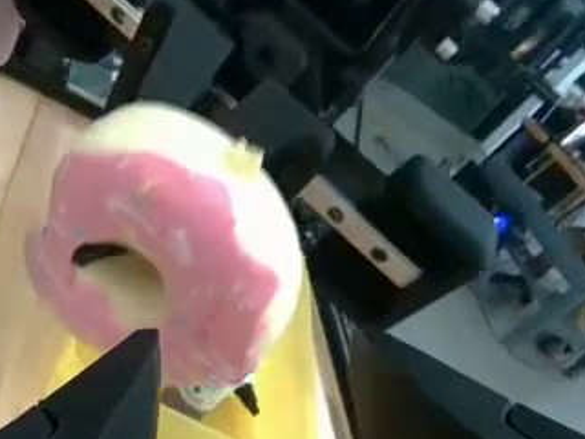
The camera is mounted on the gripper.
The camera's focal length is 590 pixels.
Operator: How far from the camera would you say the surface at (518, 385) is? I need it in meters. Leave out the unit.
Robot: 3.05
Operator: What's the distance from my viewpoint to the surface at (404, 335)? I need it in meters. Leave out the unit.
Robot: 2.68
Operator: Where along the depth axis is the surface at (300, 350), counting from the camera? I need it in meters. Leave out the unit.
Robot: 0.49
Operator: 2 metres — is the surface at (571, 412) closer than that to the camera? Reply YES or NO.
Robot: NO
